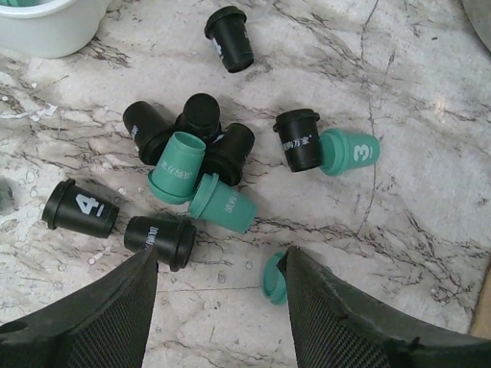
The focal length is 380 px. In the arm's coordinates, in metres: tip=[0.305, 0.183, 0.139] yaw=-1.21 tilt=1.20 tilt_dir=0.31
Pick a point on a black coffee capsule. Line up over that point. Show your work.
Black coffee capsule: at (172, 237)
Spot straight below the gripper: (199, 294)
Gap right in the image ≈ -0.020 m
Gap up in the image ≈ 0.033 m
Image right, in the arm's axes = (cos(yaw), sin(yaw)) = (cos(-1.21), sin(-1.21)) = (0.353, -0.936)
Image up, in the arm's axes = (-sin(yaw), cos(yaw)) = (0.936, 0.353)
Move = gap right × image right + gap up × image up = -0.020 × (0.353, -0.936) + 0.033 × (0.936, 0.353) = (0.024, 0.030) m
Target = tip + move = (0.305, 0.183) + (0.024, 0.030) = (0.329, 0.213) m
Length of the move = √(0.024² + 0.030²) = 0.038 m
Already lined up (within 0.02 m)? 0.038 ≥ 0.02, so no
